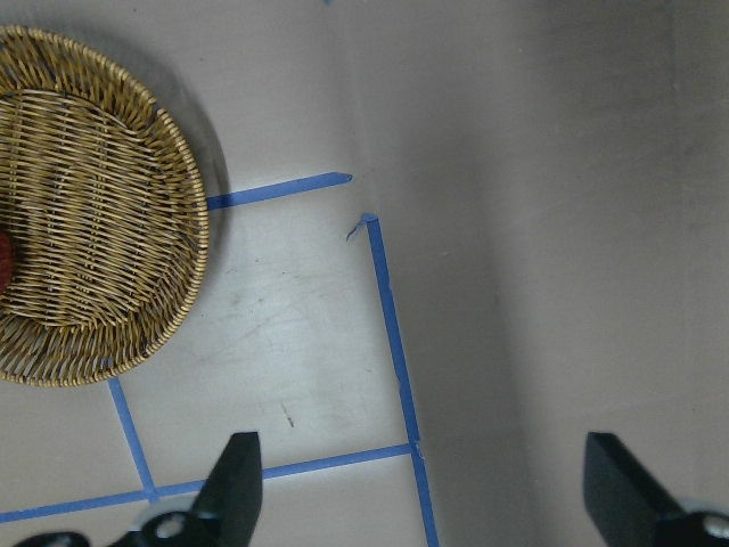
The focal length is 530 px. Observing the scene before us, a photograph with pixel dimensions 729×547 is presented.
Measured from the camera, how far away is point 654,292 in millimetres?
430

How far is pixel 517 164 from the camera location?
39.5cm

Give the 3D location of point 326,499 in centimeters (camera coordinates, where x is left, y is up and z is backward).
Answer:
(4.3, -20.1, -47.3)

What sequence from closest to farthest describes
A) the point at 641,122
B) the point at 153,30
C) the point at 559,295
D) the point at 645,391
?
the point at 153,30 → the point at 641,122 → the point at 559,295 → the point at 645,391

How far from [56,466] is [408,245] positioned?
36.1 centimetres

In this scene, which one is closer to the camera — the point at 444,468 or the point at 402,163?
the point at 402,163

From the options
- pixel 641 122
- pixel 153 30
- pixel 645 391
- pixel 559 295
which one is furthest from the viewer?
pixel 645 391

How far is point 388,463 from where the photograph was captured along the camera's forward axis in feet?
1.517

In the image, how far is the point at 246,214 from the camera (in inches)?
15.82

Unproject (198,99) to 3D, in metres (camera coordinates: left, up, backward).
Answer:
(0.125, 0.124, -0.377)

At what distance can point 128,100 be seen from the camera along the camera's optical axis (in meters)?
0.358

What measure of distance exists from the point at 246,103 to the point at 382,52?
10.2 cm

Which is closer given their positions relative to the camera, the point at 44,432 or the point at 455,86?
the point at 455,86

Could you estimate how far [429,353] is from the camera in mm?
436

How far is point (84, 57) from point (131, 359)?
0.692ft

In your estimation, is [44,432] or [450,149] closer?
[450,149]

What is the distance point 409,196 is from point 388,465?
0.234 metres

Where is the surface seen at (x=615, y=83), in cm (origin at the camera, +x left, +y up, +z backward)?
(-17.2, 13.6, -37.9)

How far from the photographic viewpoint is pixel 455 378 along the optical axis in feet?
1.453

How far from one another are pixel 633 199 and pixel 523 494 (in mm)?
270

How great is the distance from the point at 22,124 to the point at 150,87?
97mm

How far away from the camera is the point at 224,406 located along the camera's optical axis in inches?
17.58

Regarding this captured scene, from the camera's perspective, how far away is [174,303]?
39.3 cm
